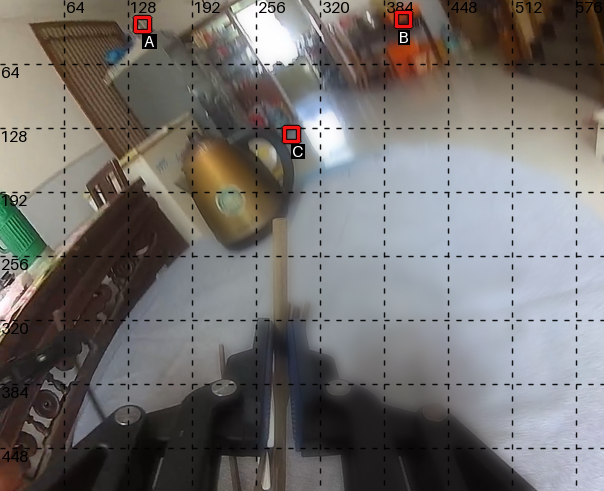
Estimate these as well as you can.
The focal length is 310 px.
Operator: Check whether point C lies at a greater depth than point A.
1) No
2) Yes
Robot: 2) Yes
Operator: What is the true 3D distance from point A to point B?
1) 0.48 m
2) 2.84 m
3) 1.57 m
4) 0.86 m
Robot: 2) 2.84 m
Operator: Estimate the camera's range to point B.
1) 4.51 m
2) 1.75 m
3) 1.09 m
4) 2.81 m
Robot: 4) 2.81 m
